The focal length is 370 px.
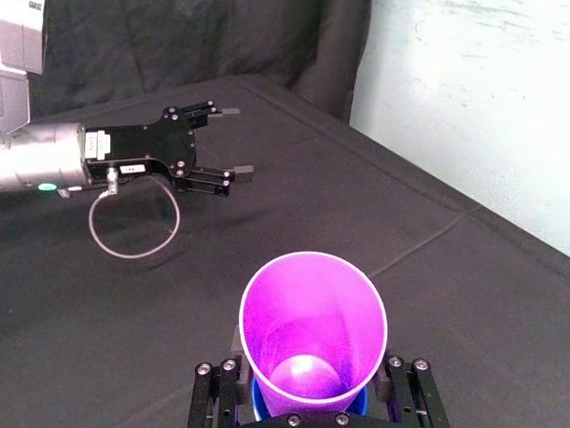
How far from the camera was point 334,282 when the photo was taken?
17.1cm

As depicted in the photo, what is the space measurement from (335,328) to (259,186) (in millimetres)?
340

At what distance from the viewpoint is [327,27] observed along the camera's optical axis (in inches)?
30.88

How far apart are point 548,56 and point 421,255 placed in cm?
44.1

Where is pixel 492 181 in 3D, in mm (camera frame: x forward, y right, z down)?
(737, 418, -66)

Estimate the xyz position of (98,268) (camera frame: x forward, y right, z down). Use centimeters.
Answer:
(39.1, -20.0, 5.8)

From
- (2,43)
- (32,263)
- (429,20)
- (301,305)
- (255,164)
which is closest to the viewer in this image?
(301,305)

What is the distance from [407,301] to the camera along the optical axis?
0.36 m

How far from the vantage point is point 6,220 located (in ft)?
1.47

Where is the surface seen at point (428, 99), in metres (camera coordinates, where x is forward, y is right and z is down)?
(0.801, 0.313, -0.250)

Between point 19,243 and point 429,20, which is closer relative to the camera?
point 19,243

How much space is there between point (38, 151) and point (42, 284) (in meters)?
0.15

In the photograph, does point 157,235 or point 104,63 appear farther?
point 104,63

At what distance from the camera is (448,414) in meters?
0.28

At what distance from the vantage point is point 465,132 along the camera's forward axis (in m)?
0.75

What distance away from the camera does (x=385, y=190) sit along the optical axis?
1.642 feet

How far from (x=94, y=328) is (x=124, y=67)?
1.783 ft

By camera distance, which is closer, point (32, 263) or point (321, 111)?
point (32, 263)

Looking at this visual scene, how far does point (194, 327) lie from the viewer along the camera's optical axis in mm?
338

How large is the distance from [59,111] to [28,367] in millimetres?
538

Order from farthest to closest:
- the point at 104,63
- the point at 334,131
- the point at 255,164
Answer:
the point at 104,63 > the point at 334,131 > the point at 255,164

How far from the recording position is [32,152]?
1.001ft

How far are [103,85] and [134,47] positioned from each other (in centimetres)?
9.5
